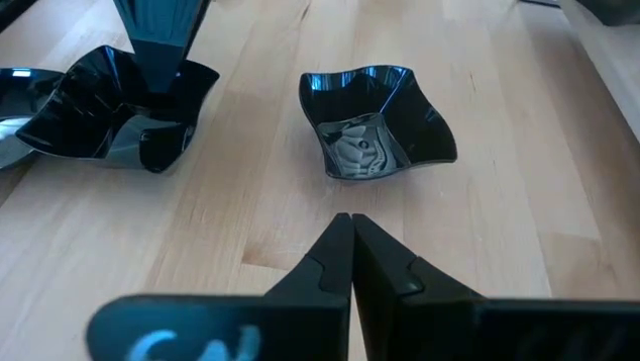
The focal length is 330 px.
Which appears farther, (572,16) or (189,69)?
(572,16)

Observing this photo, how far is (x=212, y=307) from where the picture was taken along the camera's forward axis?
0.114ft

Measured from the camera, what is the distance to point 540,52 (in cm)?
34.8

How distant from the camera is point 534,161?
0.270 meters

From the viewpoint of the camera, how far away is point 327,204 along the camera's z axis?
22.5cm

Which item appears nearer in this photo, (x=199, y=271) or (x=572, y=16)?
(x=199, y=271)

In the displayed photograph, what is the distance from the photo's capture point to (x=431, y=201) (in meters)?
0.238

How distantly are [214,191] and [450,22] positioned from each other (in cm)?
31.0

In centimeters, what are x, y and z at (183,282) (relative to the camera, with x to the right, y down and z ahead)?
(-7.8, 5.8, 18.7)

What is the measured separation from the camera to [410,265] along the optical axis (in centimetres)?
7.1

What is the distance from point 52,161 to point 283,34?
21.0 cm

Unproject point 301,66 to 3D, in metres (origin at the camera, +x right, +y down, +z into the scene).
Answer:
(-0.017, -0.101, 0.288)

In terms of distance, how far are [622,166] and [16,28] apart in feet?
1.675

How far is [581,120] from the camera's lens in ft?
0.975

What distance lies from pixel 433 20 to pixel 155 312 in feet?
1.293

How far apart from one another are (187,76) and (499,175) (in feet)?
0.807

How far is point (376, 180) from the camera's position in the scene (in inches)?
9.36

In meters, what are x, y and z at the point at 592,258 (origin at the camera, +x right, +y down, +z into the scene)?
(0.193, 0.055, 0.230)

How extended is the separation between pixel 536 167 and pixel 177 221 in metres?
0.278

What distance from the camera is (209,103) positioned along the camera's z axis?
261 millimetres

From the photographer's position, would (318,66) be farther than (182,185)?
Yes
